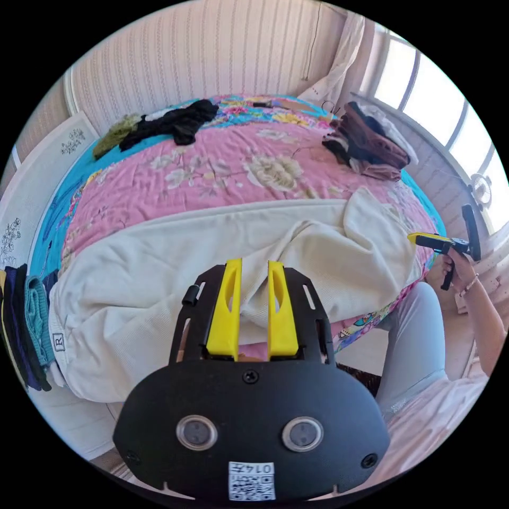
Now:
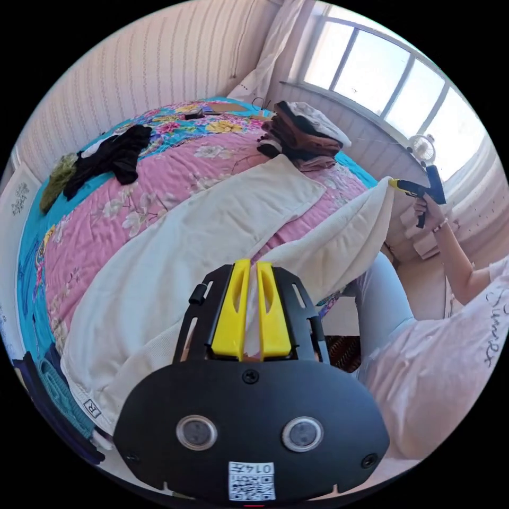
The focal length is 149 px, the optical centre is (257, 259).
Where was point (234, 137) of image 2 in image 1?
[299, 129]
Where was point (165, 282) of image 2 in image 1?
[185, 239]
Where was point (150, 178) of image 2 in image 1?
[206, 144]
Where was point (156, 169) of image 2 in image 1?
[214, 138]
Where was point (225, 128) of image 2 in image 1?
[291, 120]
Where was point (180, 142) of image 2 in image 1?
[244, 123]
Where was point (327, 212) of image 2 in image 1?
[386, 223]
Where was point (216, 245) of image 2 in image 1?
[256, 217]
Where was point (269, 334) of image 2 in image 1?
moved
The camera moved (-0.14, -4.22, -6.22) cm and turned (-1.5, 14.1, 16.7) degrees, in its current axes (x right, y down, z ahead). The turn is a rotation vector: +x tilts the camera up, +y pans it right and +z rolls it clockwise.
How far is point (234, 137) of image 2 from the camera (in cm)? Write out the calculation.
In image 1: (299, 129)
Lens distortion: too large to triangulate
Depth by eye ≈ 57.3 cm
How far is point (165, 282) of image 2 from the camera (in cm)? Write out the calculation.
In image 1: (185, 239)
Lens distortion: too large to triangulate
Depth by eye ≈ 26.9 cm
